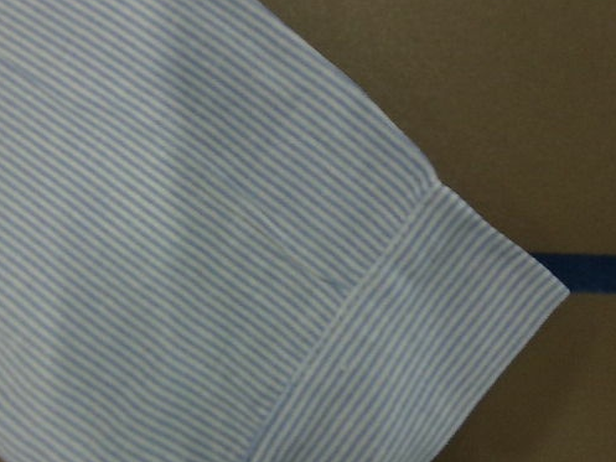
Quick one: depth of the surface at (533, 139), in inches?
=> 5.7
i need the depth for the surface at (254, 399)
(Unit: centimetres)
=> 14.7
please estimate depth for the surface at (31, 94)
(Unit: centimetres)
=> 14.7
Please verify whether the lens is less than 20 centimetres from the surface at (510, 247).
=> yes
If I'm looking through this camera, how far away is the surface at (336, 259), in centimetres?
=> 14.5
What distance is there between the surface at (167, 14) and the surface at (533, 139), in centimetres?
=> 9.8
